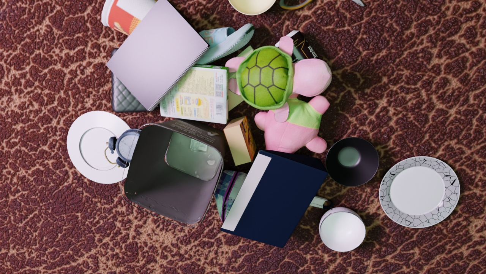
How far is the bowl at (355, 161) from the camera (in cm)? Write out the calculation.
Endpoints: (325, 162), (379, 162)
Physical size ≈ 13.3 cm
Size in pixels = 379 − 325 = 54 px
Focal length ≈ 350 px
Distance = focal length × physical size / size in pixels = 350 × 13.3 / 54 = 86.2 cm
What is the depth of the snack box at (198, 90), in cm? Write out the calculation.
Endpoints: (159, 103), (228, 103)
Physical size ≈ 16.0 cm
Size in pixels = 228 − 159 = 69 px
Distance = focal length × physical size / size in pixels = 350 × 16.0 / 69 = 81.2 cm
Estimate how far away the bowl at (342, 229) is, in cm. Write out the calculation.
Endpoints: (318, 229), (365, 229)
Physical size ≈ 12.1 cm
Size in pixels = 365 − 318 = 47 px
Distance = focal length × physical size / size in pixels = 350 × 12.1 / 47 = 90.1 cm
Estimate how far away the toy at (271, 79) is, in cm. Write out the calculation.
Endpoints: (225, 64), (331, 79)
Physical size ≈ 23.3 cm
Size in pixels = √((331 − 225)² + (79 − 64)²) = 107 px
Distance = focal length × physical size / size in pixels = 350 × 23.3 / 107 = 76.2 cm
